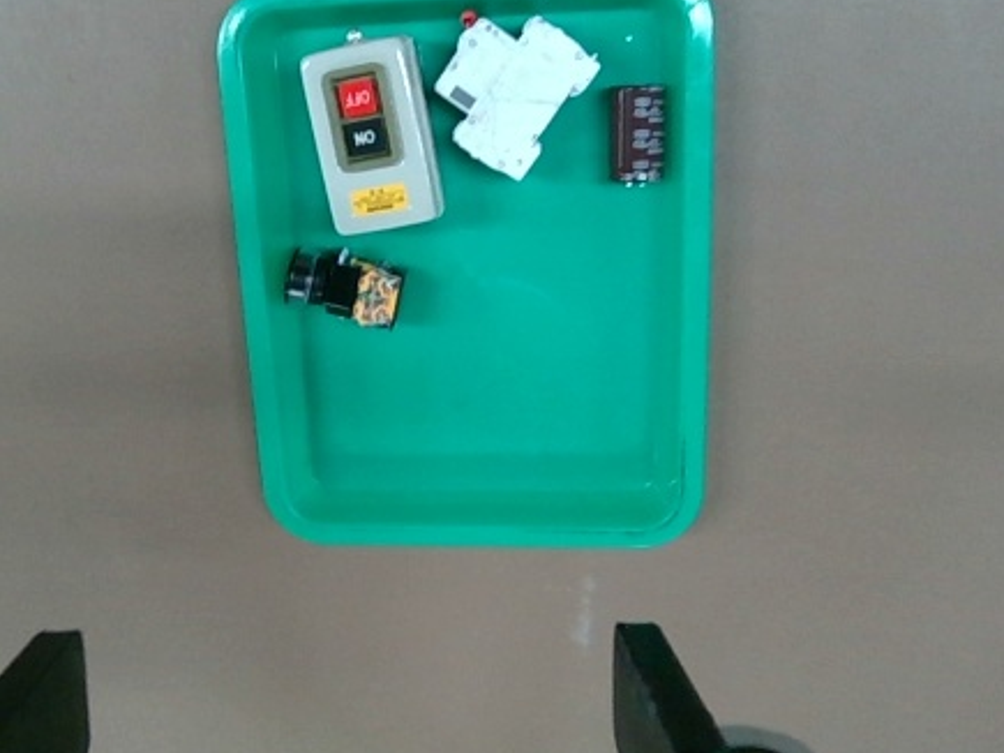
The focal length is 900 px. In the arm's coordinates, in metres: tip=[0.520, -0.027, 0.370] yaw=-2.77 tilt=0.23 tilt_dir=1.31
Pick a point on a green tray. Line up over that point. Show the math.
Green tray: at (529, 405)
Going straight down, the gripper lands at: (483, 237)
Error right in the image ~ 0.029 m
Error up in the image ~ -0.102 m
Image right, in the arm's axes = (cos(yaw), sin(yaw)) = (cos(-2.77), sin(-2.77)) = (-0.932, -0.363)
Image up, in the arm's axes = (-sin(yaw), cos(yaw)) = (0.363, -0.932)
Move = error right * image right + error up * image up = 0.029 * (-0.932, -0.363) + (-0.102) * (0.363, -0.932) = (-0.064, 0.085) m
Target = tip + move = (0.520, -0.027) + (-0.064, 0.085) = (0.456, 0.058) m
Distance to move = sqrt((-0.064)**2 + 0.085**2) = 0.106 m
Lined up before the move (within 0.02 m)? 0.106 >= 0.02, so no
